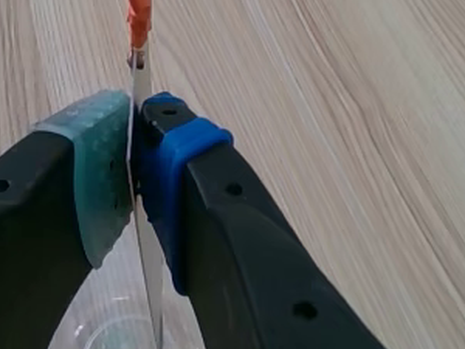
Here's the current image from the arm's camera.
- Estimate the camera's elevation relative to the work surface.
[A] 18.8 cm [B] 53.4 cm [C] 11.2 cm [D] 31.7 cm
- D
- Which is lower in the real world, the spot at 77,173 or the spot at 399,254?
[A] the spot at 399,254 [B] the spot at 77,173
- A
